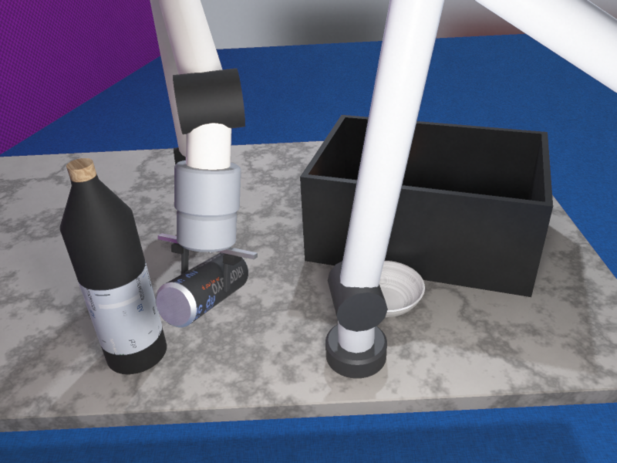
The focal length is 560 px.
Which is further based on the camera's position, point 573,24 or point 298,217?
point 298,217

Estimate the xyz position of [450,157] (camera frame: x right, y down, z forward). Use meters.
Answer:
(0.271, -0.143, 1.068)

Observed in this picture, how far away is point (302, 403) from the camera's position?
2.418ft

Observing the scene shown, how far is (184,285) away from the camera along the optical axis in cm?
60.8

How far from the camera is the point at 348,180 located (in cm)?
87.9

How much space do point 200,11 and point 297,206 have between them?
54.9 cm

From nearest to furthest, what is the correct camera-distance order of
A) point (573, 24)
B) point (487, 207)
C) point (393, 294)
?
point (573, 24), point (487, 207), point (393, 294)

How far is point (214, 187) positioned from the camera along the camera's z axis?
602 mm

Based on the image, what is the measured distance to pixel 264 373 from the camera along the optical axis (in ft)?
2.562

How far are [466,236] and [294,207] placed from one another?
1.294 ft

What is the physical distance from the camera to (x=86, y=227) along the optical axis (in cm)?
65.8

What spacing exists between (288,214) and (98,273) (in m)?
0.495

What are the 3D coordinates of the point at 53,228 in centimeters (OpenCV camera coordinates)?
(-51.0, -0.5, 111.5)

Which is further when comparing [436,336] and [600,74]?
[436,336]

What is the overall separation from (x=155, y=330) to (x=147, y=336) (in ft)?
0.051

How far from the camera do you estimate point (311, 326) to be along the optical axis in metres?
0.854

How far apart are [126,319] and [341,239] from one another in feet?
1.229

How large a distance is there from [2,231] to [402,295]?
0.800 m

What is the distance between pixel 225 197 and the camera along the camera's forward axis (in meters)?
0.612

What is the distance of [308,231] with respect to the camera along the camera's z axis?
95.4 cm

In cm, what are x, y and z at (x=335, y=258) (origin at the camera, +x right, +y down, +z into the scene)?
(4.7, 4.6, 96.7)

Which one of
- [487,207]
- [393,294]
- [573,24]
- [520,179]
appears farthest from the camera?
[520,179]

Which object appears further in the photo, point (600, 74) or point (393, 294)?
point (393, 294)
